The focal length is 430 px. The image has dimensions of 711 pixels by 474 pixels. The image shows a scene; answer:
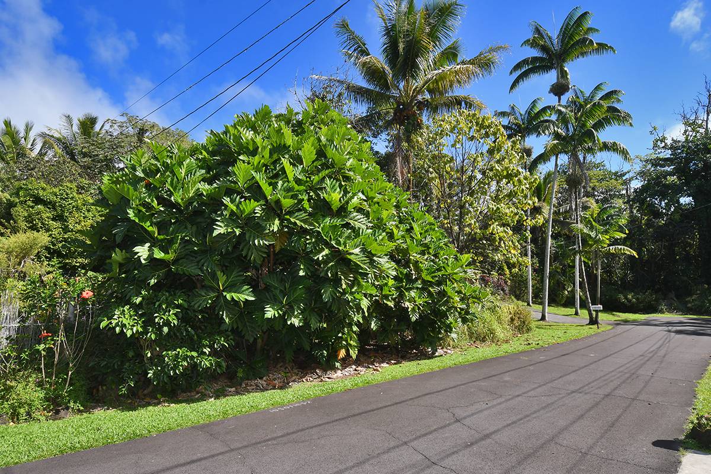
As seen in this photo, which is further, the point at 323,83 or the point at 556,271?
the point at 556,271

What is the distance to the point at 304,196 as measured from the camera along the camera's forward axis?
6.75 m

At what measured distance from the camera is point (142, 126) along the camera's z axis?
22.8 metres

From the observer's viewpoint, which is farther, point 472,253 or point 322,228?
point 472,253

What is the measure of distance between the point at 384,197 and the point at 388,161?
10.4 meters

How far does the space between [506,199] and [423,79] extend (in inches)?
221

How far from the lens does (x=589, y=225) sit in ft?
65.8

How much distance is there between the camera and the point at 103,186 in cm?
641

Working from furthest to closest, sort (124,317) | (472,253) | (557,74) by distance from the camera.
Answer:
(557,74) > (472,253) > (124,317)

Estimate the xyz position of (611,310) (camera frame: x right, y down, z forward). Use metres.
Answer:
(18.91, 5.44, 32.00)

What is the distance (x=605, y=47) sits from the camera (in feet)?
83.2

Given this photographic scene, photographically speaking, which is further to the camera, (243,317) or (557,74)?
(557,74)

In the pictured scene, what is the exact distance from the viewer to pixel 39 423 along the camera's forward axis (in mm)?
5074

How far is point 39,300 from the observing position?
588 cm

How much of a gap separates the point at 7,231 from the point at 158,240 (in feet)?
33.7

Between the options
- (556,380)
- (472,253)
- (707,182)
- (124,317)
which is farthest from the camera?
(707,182)

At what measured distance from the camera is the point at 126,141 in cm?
2156

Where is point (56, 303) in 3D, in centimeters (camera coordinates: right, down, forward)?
(-408, 91, 592)

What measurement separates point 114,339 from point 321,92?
14.4 m

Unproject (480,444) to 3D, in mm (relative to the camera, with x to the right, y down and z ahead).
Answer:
(1254, 2087, 4359)

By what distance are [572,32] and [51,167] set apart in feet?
91.2

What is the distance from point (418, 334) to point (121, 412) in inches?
245

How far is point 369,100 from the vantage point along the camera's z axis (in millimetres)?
17859
